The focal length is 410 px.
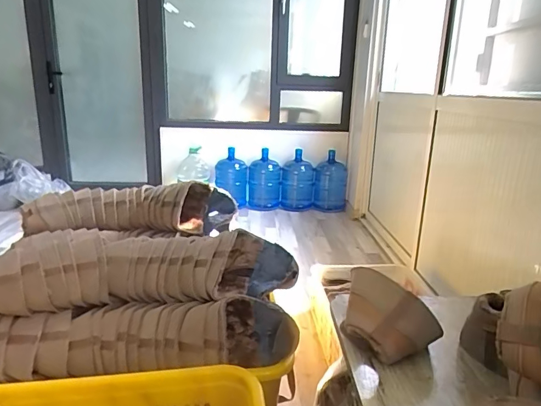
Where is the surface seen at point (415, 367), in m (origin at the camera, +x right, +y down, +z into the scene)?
(0.232, 0.263, 0.664)

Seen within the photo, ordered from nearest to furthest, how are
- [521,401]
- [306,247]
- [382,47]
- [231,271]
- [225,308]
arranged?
[521,401] < [225,308] < [231,271] < [382,47] < [306,247]

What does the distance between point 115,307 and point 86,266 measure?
0.409 ft

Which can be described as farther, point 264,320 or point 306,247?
point 306,247

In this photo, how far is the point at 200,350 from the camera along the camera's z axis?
2.908 feet

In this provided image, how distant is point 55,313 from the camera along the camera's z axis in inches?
37.59

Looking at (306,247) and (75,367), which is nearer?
(75,367)

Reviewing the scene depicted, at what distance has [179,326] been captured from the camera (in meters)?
0.923

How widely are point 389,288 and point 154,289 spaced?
58.4cm

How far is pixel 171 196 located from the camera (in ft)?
5.026

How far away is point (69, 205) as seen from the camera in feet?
4.873

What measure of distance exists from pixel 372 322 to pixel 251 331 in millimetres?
346

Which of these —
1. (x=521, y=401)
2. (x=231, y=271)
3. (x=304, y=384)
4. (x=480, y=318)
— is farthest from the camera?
(x=304, y=384)

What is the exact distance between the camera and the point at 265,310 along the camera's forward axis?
896 millimetres

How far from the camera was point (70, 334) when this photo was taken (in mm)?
940

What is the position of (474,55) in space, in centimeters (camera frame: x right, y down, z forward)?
(97.6, -70.8, 198.5)

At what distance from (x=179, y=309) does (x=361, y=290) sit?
465 mm

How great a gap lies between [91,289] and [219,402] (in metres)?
0.416

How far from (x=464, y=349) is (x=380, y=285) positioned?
187mm

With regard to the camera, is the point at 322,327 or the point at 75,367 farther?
the point at 322,327

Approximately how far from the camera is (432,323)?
0.672 meters

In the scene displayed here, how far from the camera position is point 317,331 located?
176.8 centimetres

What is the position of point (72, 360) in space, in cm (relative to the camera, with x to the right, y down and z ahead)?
(-43.9, 34.9, 91.8)
